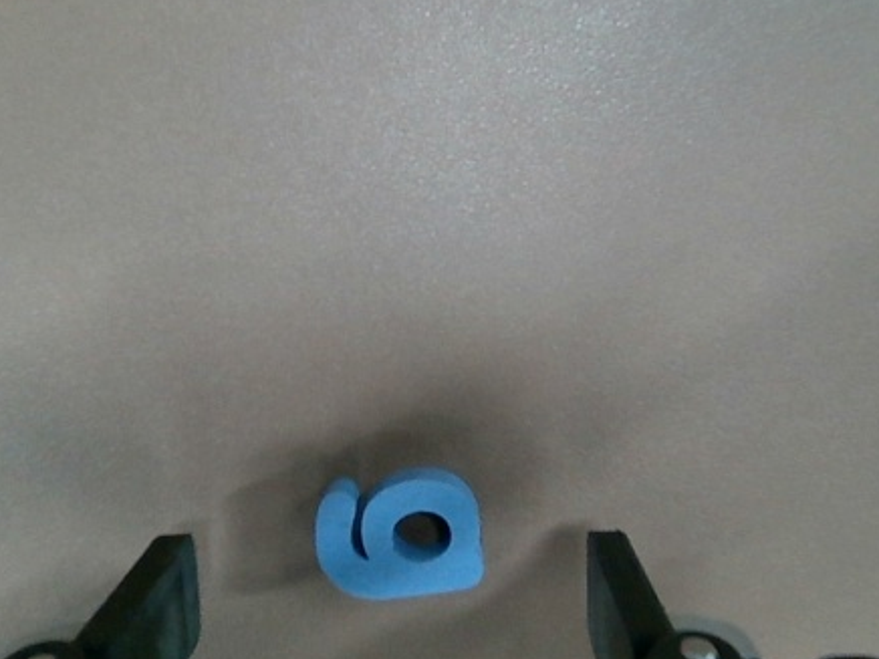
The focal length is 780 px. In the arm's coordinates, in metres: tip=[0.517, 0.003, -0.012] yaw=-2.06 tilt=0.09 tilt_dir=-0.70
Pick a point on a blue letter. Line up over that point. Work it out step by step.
Blue letter: pixel (402, 539)
Spot straight below the gripper: (392, 553)
Error right in the picture ≈ 0.002 m
Error up in the picture ≈ 0.005 m
Picture right, in the arm's axes = (cos(yaw), sin(yaw)) = (cos(-2.06), sin(-2.06)) = (-0.470, -0.883)
Picture up, in the arm's axes = (-sin(yaw), cos(yaw)) = (0.883, -0.470)
Move = error right * picture right + error up * picture up = 0.002 * (-0.470, -0.883) + 0.005 * (0.883, -0.470) = (0.003, -0.004) m
Target = tip + move = (0.517, 0.003) + (0.003, -0.004) = (0.520, -0.001) m
Length of the move = sqrt(0.003^2 + (-0.004)^2) = 0.005 m
Lined up already (within 0.02 m)? 0.005 < 0.02, so yes
